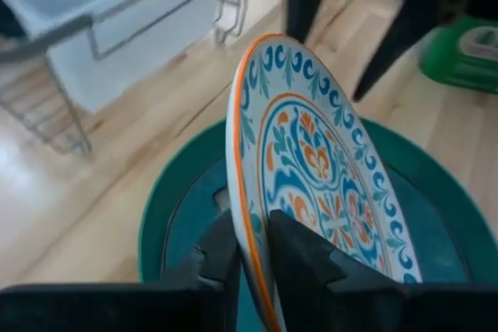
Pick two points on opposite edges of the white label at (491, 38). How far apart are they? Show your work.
Physical size ≈ 3.3 cm
Endpoints: (488, 59), (493, 27)
Size in pixels = √((493 - 488)² + (59 - 27)²) = 32 px
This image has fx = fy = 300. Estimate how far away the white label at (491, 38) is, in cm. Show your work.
Depth = focal length · physical size / size in pixels = 300 · 3.3 / 32 = 30.9 cm
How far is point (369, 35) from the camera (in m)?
0.419
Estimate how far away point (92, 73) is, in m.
0.253
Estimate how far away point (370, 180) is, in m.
0.205
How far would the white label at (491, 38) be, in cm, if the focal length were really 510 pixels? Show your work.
Depth = focal length · physical size / size in pixels = 510 · 3.3 / 32 = 52.6 cm
